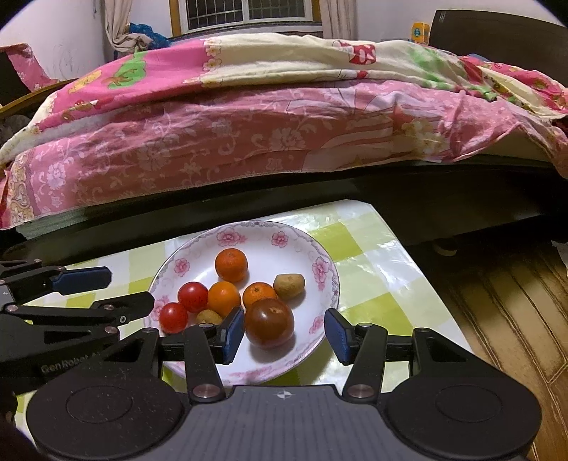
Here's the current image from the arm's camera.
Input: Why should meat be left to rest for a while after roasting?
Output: Resting helps the meat keep more of its juices when it is cut.
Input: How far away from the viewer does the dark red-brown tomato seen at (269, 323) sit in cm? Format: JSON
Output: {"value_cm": 19.1}
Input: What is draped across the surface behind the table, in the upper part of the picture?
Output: Patterned pink bedding
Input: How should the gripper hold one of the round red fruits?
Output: Gently, with light pressure
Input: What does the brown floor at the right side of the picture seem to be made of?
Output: Wood
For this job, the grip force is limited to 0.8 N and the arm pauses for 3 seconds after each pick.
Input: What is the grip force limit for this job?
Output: The grip force limit is 0.8 N.
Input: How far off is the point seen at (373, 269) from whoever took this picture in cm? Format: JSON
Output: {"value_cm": 26.6}
